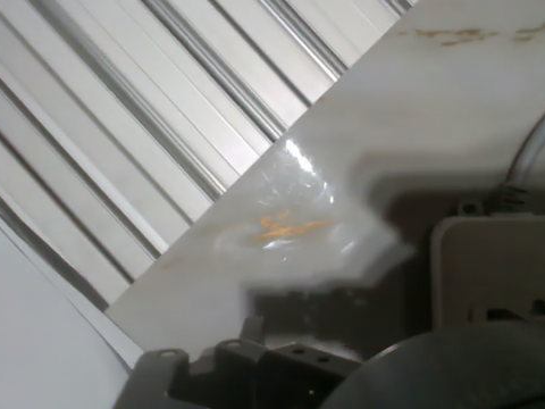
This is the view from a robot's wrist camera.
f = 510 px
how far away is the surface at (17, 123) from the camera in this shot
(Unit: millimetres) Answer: 287 millimetres
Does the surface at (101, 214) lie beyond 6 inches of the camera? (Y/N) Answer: Y
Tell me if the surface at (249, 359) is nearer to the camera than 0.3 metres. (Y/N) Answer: Y
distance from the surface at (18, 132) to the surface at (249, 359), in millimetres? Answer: 222 millimetres
